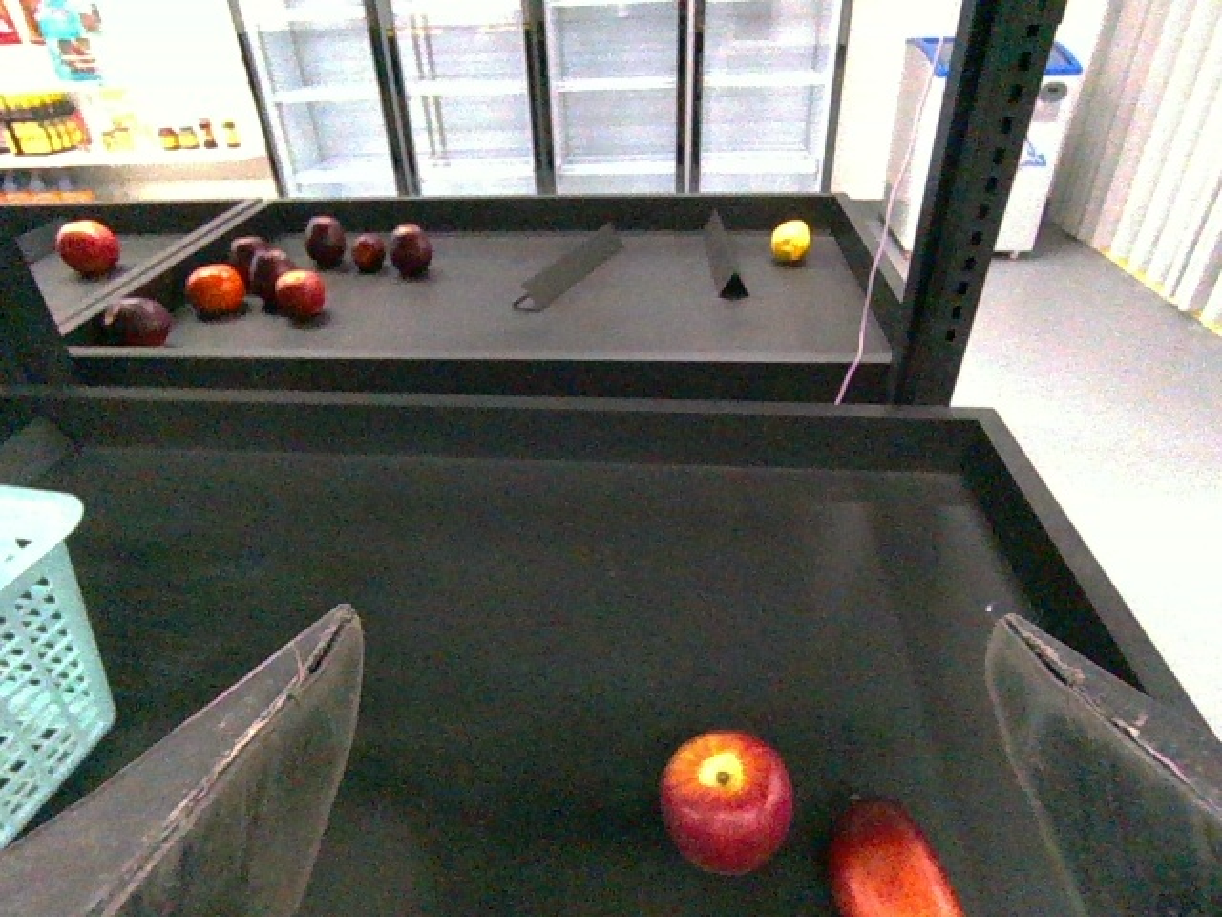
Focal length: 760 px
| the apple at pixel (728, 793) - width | 8 centimeters |
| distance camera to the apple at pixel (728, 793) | 45 centimeters |
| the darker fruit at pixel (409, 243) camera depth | 131 centimeters |
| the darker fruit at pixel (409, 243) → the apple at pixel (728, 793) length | 112 centimeters |
